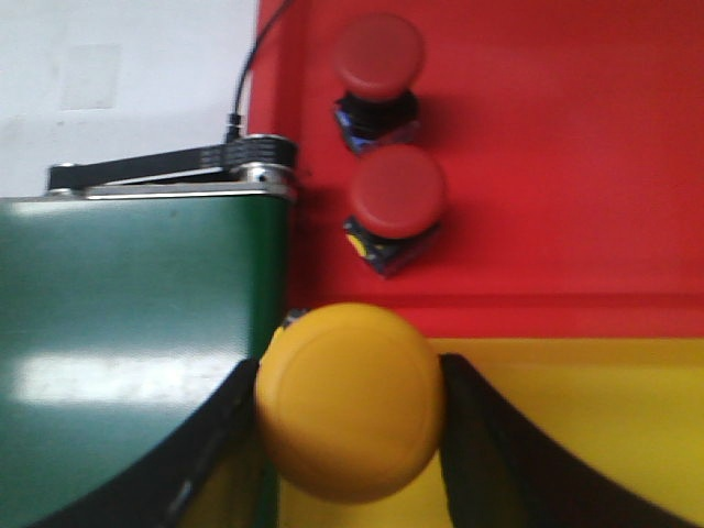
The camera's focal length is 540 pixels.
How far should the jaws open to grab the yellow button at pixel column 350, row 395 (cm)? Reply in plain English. Around 3.4 cm across.
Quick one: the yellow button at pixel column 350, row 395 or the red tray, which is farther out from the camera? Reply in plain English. The red tray.
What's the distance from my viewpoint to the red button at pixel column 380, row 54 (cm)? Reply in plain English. It's roughly 22.6 cm from the lens.
